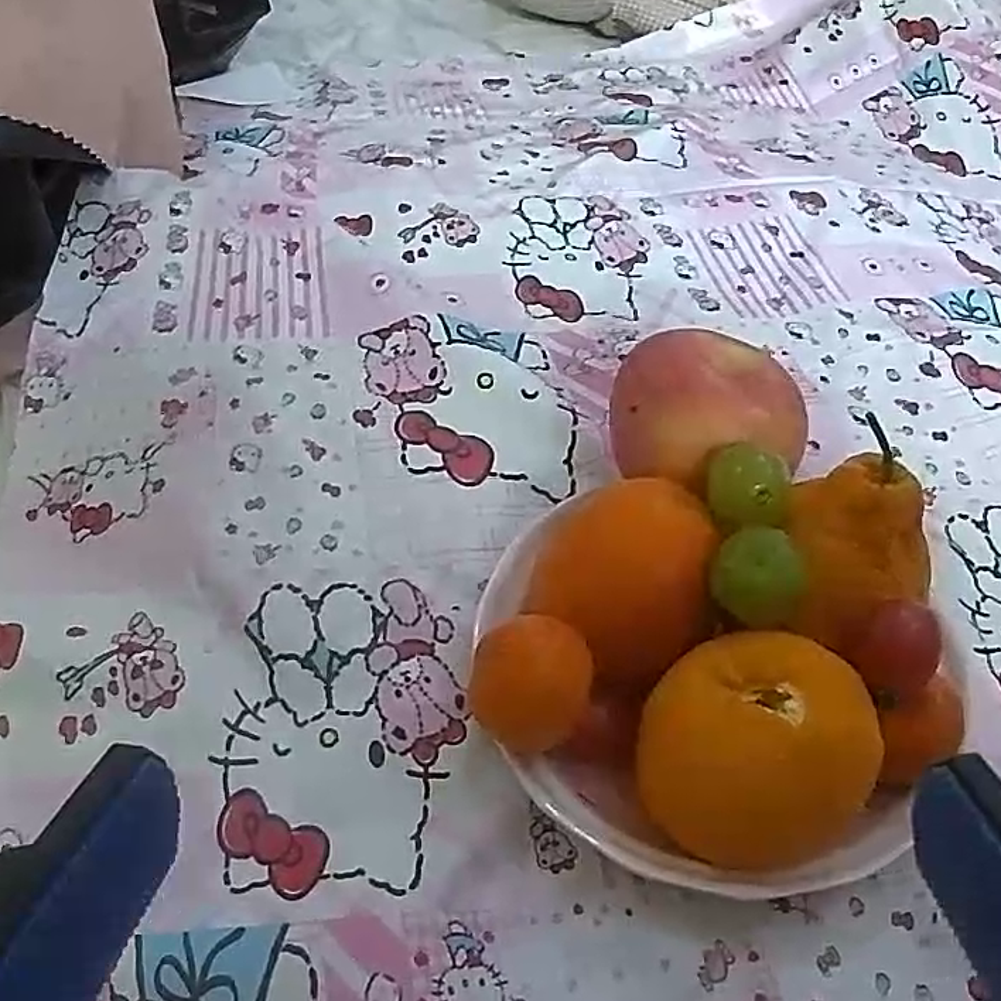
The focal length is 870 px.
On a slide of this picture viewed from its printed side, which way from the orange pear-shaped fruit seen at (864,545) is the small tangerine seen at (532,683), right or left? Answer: left
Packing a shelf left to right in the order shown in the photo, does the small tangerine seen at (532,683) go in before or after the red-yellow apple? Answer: before
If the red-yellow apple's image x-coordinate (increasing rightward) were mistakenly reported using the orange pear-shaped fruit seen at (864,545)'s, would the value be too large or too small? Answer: too large
